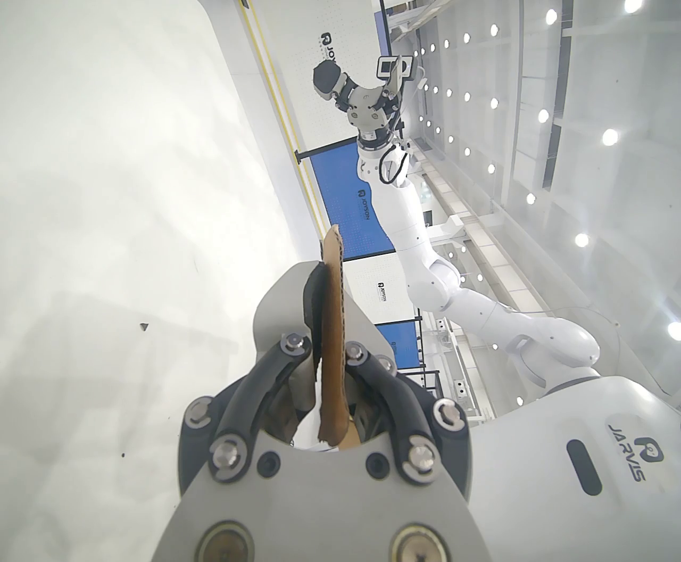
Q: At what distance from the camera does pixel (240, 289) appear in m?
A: Approximately 0.39 m.
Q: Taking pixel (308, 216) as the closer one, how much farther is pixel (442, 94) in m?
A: By about 3.24 m.
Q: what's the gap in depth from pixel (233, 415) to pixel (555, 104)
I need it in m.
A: Pixel (555, 104) is 3.63 m farther back.
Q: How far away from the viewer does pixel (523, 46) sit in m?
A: The depth is 3.83 m.
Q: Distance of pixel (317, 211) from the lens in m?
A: It's 3.24 m away.
